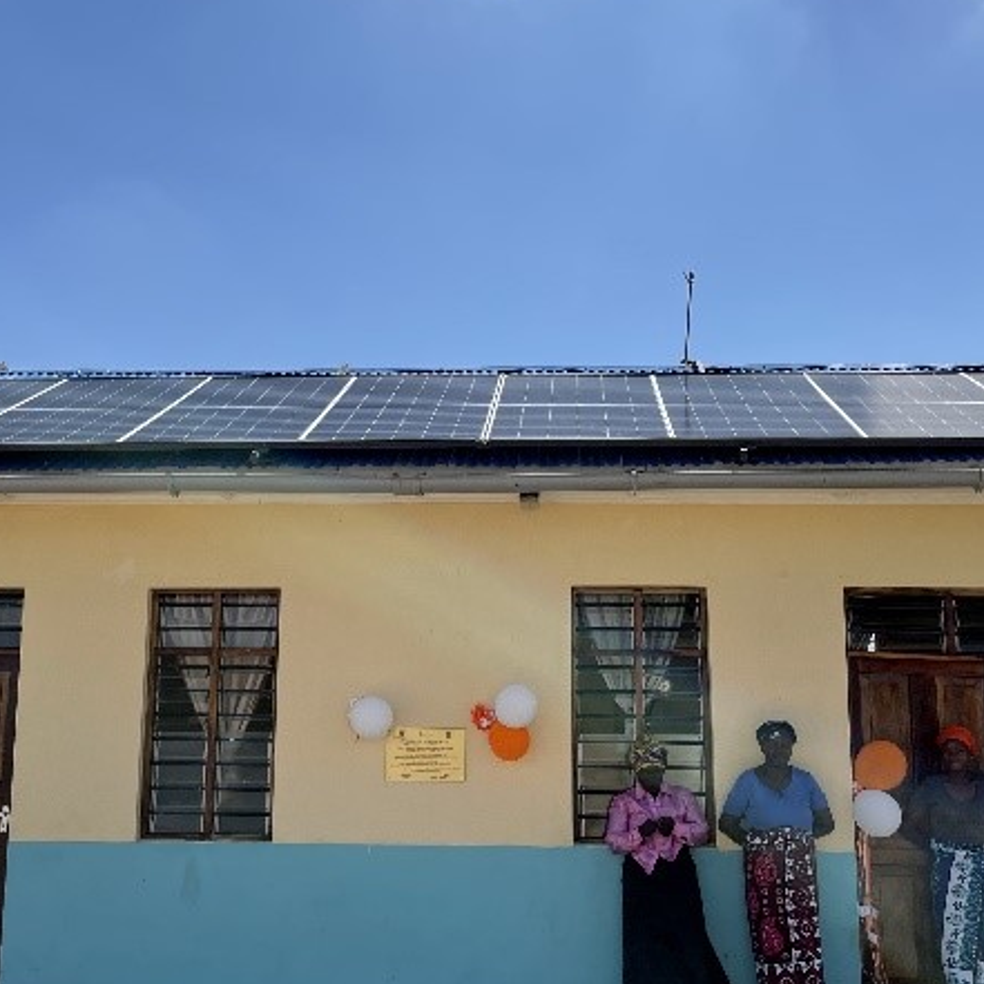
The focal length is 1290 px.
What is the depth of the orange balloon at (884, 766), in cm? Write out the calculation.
Endpoints: (853, 766), (908, 766)
True span: about 29.2 cm
Span in pixels = 908 - 853 = 55 px
Distance from the camera = focal length * true span / span in pixels = 1290 * 29.2 / 55 = 684.9 cm
